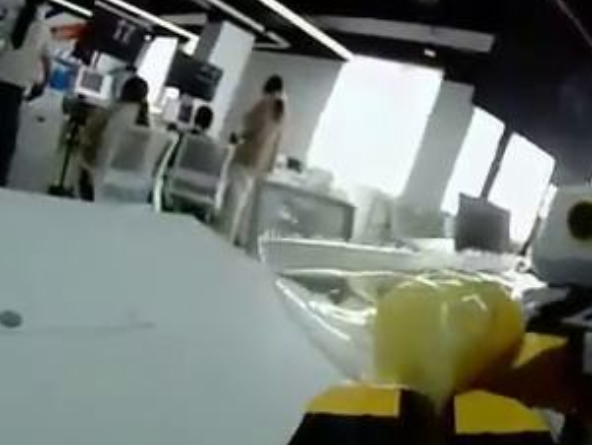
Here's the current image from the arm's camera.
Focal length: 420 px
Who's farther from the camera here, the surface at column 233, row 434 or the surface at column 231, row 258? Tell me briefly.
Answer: The surface at column 231, row 258, by depth.
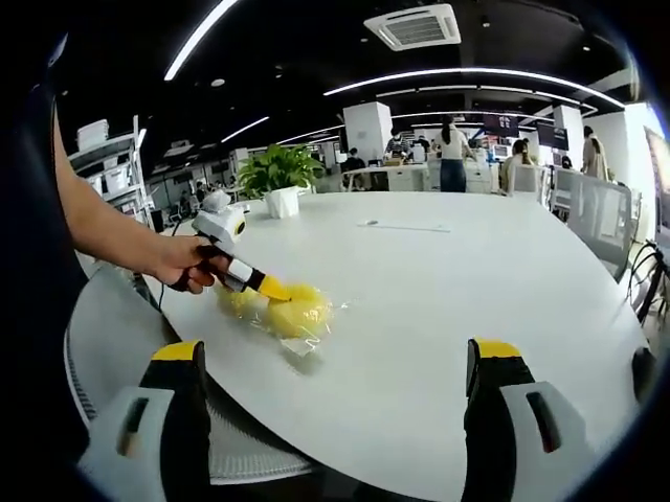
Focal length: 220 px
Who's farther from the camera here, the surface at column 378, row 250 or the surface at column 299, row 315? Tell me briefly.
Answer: The surface at column 378, row 250, by depth.
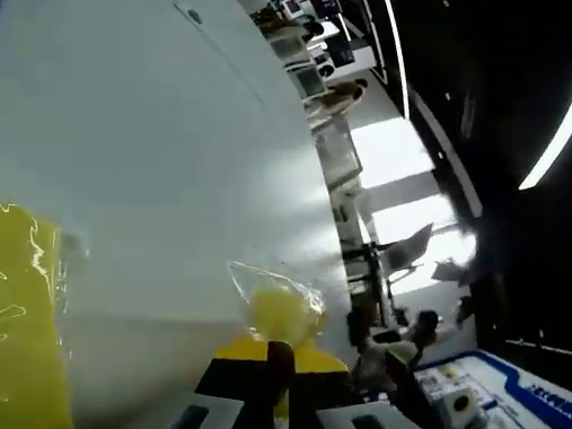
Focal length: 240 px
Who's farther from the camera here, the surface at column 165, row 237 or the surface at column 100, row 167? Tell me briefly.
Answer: The surface at column 165, row 237, by depth.
